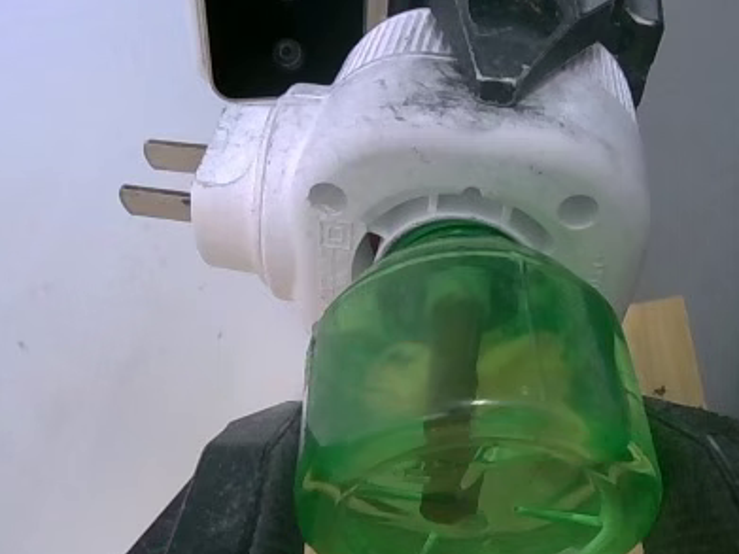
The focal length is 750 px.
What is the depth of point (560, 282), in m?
0.09
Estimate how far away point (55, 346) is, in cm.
44.0
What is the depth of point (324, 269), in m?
0.11
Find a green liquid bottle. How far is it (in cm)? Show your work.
Position in the image: (477, 460)
Edge pixels: (305, 410), (643, 410)
Apparent size = 643 - 305 = 338 px
Physical size ~ 3.8 cm
Depth = focal length * physical size / apparent size = 750 * 3.8 / 338 = 8.4 cm
